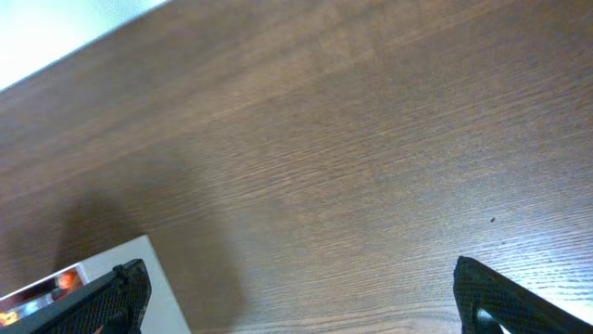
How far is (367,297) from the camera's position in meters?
0.32

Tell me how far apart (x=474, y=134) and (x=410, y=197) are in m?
0.08

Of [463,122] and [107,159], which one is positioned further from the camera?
[107,159]

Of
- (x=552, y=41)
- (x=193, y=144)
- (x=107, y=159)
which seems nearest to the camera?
(x=552, y=41)

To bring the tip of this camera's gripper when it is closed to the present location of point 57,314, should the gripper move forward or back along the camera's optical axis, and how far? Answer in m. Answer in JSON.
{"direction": "back", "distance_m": 0.032}

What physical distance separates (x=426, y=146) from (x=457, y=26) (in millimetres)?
113

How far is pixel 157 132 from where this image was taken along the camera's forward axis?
14.31 inches

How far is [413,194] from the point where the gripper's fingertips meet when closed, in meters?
0.23

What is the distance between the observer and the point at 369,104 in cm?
30.1

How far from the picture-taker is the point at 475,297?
84 mm

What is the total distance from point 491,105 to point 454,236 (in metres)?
0.13

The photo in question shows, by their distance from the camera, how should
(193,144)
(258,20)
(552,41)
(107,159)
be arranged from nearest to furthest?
(552,41), (258,20), (193,144), (107,159)

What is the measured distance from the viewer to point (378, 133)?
30.1 cm

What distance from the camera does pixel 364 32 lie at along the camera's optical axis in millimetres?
297

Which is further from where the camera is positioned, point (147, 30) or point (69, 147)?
point (69, 147)

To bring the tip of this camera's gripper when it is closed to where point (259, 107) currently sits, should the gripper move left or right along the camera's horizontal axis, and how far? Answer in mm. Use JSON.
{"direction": "left", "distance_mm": 37}

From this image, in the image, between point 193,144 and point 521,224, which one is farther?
point 193,144

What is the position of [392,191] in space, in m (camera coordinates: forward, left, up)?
(0.301, -0.099, -0.026)

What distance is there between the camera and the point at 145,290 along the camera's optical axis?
0.09m

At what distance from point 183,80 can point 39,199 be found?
282mm

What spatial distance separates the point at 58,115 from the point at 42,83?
0.05m

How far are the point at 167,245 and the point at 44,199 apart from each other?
8.01 inches

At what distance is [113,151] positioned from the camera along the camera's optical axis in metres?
0.38

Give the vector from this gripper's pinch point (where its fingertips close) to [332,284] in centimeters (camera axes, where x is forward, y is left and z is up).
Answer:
(22.9, -4.2, -9.3)

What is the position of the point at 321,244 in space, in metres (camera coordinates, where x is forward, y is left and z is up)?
(0.323, -0.030, -0.084)

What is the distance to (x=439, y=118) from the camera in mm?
286

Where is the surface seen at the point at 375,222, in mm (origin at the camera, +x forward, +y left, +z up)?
(307, -84, -58)
